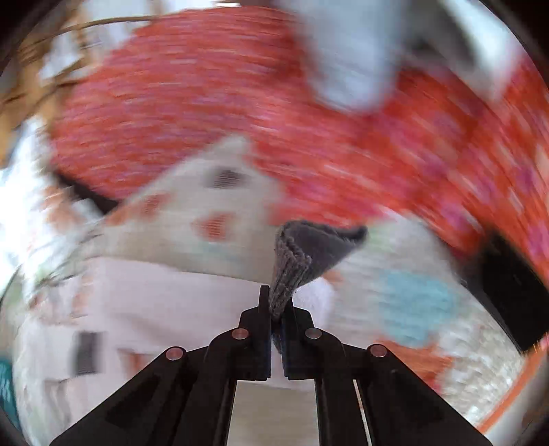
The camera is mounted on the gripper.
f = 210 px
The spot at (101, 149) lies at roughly 38.3 cm from the camera.
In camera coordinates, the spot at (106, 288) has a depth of 29.8 cm.
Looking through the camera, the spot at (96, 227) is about 42.1 cm away.
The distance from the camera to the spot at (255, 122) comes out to 43.2 cm.
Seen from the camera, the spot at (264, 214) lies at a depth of 34.4 cm.
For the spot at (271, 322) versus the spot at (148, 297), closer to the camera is the spot at (271, 322).
